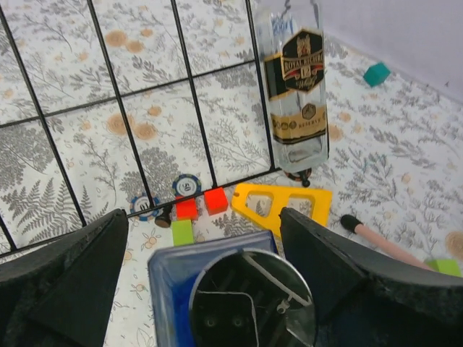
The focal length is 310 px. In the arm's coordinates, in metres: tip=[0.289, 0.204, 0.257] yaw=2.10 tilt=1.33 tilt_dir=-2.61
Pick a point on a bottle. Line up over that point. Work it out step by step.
Bottle: pixel (286, 21)
Spot straight below the gripper: (202, 285)
Gap right in the picture ≈ 0.088 m
Gap up in the picture ≈ 0.250 m
Picture right, in the arm's axes = (cos(yaw), sin(yaw)) = (cos(2.10), sin(2.10)) = (-0.505, 0.863)
Picture up, in the arm's axes = (-sin(yaw), cos(yaw)) = (-0.863, -0.505)
Move = gap right · picture right + gap up · picture up = 0.088 · (-0.505, 0.863) + 0.250 · (-0.863, -0.505) = (-0.260, -0.050) m
Goal = tip + move = (0.289, 0.204) + (-0.260, -0.050) = (0.029, 0.154) m
Distance to move = √((-0.260)² + (-0.050)²) = 0.265 m
Lined up before the move (within 0.02 m)? 0.265 ≥ 0.02, so no
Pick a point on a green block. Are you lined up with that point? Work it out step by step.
Green block: pixel (181, 225)
Spot straight below the gripper: (202, 285)
Gap right in the picture ≈ -0.027 m
Gap up in the picture ≈ 0.070 m
Picture right, in the arm's axes = (cos(yaw), sin(yaw)) = (cos(2.10), sin(2.10)) = (-0.505, 0.863)
Picture up, in the arm's axes = (-sin(yaw), cos(yaw)) = (-0.863, -0.505)
Move = gap right · picture right + gap up · picture up = -0.027 · (-0.505, 0.863) + 0.070 · (-0.863, -0.505) = (-0.047, -0.059) m
Goal = tip + move = (0.289, 0.204) + (-0.047, -0.059) = (0.242, 0.145) m
Distance to move = √((-0.047)² + (-0.059)²) = 0.075 m
Lined up (within 0.02 m)? 0.075 ≥ 0.02, so no
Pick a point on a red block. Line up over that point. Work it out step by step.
Red block: pixel (215, 199)
Spot straight below the gripper: (202, 285)
Gap right in the picture ≈ 0.015 m
Gap up in the picture ≈ 0.101 m
Picture right, in the arm's axes = (cos(yaw), sin(yaw)) = (cos(2.10), sin(2.10)) = (-0.505, 0.863)
Picture up, in the arm's axes = (-sin(yaw), cos(yaw)) = (-0.863, -0.505)
Move = gap right · picture right + gap up · picture up = 0.015 · (-0.505, 0.863) + 0.101 · (-0.863, -0.505) = (-0.095, -0.038) m
Goal = tip + move = (0.289, 0.204) + (-0.095, -0.038) = (0.194, 0.166) m
Distance to move = √((-0.095)² + (-0.038)²) = 0.102 m
Lined up before the move (within 0.02 m)? 0.102 ≥ 0.02, so no
